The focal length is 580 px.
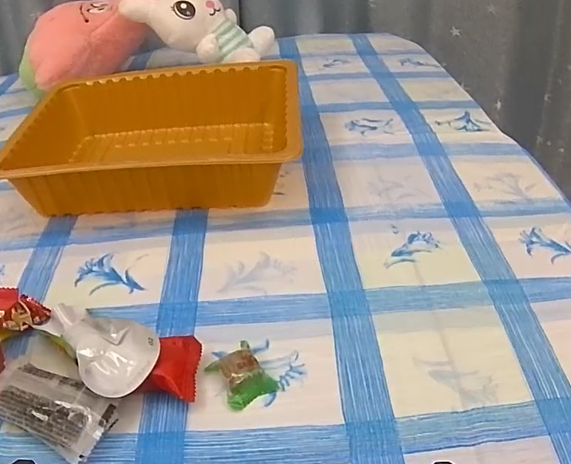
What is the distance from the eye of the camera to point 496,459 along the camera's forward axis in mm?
279

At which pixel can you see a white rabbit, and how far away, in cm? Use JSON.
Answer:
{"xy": [203, 17], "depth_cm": 68.7}

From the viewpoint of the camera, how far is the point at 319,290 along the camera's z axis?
15.81 inches

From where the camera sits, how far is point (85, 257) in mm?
447

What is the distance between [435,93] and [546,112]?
0.610 m

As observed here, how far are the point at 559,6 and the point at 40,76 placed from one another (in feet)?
3.110

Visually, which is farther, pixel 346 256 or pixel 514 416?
pixel 346 256

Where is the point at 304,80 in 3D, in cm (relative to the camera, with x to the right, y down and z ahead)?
(2.7, -19.9, 74.2)

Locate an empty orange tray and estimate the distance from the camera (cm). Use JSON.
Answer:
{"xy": [158, 188], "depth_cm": 47.3}

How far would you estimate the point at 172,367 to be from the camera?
0.320 m

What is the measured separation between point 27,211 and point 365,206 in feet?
1.029

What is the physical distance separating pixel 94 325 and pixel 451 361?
223 mm

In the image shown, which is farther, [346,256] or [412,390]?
[346,256]

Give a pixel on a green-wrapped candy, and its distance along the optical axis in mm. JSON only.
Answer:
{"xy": [246, 377], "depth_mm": 323}

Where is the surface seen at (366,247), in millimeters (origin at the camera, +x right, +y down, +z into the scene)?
(62, 11, 441)

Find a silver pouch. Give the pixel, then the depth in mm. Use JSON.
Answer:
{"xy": [109, 361], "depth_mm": 313}

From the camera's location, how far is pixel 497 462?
27.7cm

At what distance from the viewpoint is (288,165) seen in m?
0.552

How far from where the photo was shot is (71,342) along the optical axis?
33.0 centimetres

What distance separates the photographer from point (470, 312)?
376 millimetres

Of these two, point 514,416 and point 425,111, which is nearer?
point 514,416
